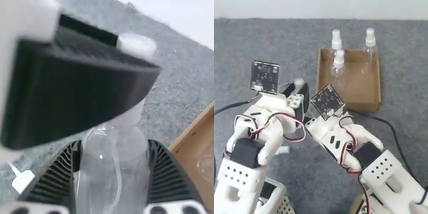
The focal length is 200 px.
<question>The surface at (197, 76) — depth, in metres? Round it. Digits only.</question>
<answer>0.37</answer>
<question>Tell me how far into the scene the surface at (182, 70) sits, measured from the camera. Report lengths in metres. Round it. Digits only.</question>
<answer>0.38</answer>
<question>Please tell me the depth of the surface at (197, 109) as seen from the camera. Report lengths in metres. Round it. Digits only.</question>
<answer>0.32</answer>
